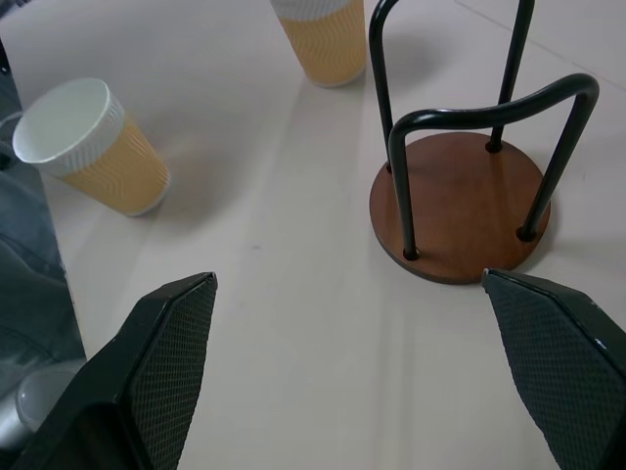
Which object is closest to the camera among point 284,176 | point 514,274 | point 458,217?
point 514,274

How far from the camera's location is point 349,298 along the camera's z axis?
0.235 metres

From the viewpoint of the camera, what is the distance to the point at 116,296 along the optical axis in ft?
0.925

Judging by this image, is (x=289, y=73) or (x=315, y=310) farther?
(x=289, y=73)

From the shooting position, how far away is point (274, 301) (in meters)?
0.245

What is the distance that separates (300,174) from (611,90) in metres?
0.213

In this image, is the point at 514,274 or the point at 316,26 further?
the point at 316,26

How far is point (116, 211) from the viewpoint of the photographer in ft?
0.977

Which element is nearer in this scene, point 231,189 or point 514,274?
point 514,274

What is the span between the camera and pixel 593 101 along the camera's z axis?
12.6 cm

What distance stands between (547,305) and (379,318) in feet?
0.506

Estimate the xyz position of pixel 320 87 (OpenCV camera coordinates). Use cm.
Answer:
(1.0, -12.3, 32.1)

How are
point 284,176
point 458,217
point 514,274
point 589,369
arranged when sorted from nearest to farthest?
1. point 589,369
2. point 514,274
3. point 458,217
4. point 284,176

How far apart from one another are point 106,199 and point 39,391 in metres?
0.243

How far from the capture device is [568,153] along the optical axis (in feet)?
0.490

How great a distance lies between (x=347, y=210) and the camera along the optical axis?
26.2 centimetres

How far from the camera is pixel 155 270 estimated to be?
28.3 cm

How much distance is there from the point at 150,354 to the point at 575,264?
0.227 metres

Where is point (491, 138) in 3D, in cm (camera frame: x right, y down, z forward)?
(11.4, -6.0, 23.9)

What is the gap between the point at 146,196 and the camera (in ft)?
0.967

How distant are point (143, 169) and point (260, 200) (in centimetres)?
8.8

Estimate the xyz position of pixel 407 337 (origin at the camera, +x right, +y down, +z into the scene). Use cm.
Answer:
(5.6, 5.8, 21.7)

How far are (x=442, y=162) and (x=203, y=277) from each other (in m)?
0.199
